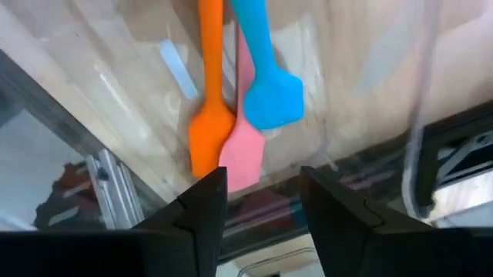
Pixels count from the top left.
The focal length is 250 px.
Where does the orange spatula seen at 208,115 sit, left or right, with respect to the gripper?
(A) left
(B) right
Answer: A
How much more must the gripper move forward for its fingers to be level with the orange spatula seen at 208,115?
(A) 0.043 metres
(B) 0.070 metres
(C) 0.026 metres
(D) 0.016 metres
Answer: B
